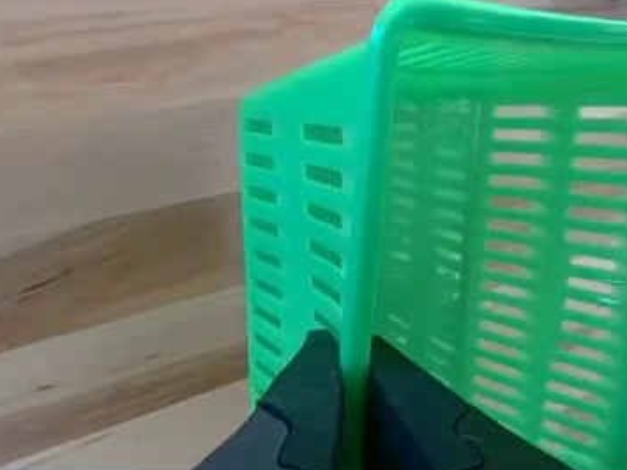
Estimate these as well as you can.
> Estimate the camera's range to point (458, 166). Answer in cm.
Its depth is about 17.5 cm.
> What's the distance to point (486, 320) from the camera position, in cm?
It's about 17.7 cm away.
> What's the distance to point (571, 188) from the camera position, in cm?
Looks like 15.4 cm.
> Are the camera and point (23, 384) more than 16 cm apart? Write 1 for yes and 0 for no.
1
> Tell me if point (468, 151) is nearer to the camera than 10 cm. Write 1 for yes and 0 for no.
0
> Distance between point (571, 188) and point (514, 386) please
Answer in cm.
About 6.1 cm apart.
